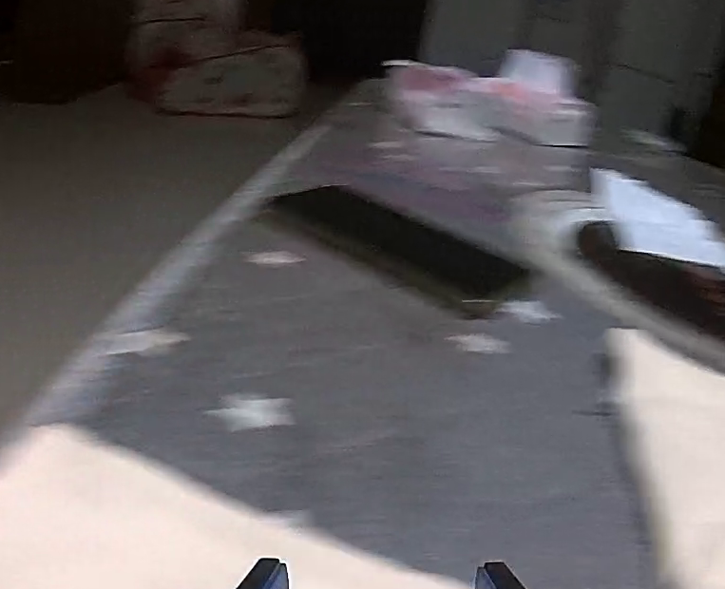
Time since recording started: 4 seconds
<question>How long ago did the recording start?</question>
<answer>4 seconds ago</answer>
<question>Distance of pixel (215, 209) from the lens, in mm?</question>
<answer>2250 mm</answer>
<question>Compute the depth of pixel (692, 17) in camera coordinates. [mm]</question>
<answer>3985 mm</answer>
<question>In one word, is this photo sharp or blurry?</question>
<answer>Blurry</answer>
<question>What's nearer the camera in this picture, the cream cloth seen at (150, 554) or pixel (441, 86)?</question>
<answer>the cream cloth seen at (150, 554)</answer>
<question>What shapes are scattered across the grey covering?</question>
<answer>Pale stars</answer>
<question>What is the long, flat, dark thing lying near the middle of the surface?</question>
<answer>It is a dark rectangular object with a lighter edge, but the photo is too unclear to say exactly what it is.</answer>
